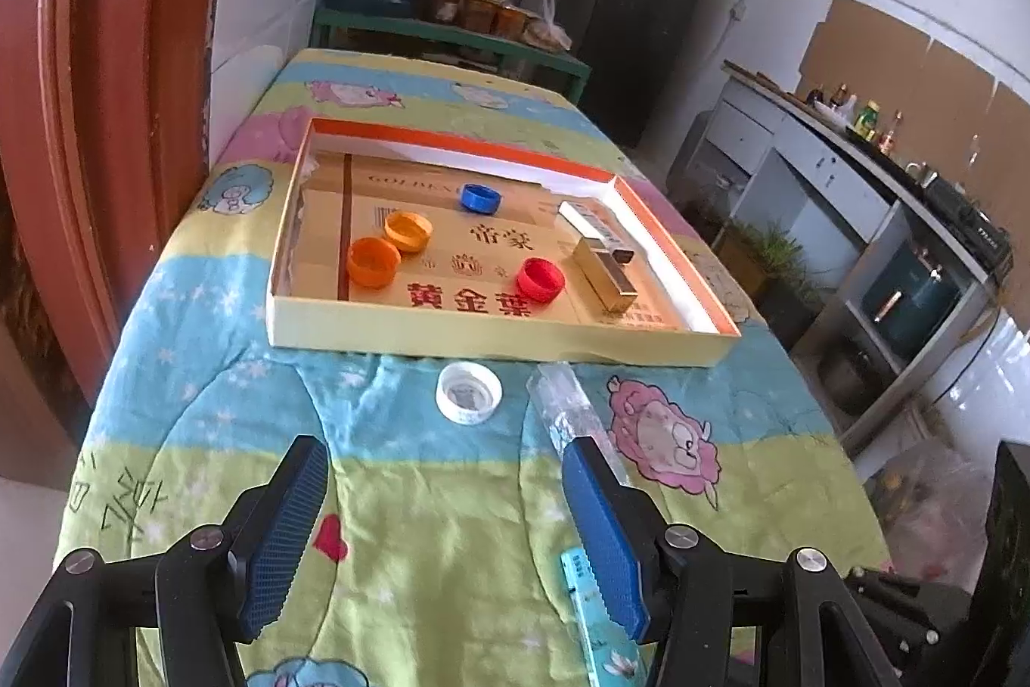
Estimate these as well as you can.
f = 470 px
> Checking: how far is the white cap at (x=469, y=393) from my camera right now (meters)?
0.23 m
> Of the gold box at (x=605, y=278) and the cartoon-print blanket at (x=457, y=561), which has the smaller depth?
The cartoon-print blanket
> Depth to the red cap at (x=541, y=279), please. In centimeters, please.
31 cm
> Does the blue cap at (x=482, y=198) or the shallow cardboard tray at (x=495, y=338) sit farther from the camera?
The blue cap
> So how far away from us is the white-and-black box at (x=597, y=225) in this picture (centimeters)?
37 cm
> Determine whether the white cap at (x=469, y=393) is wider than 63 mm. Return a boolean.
False
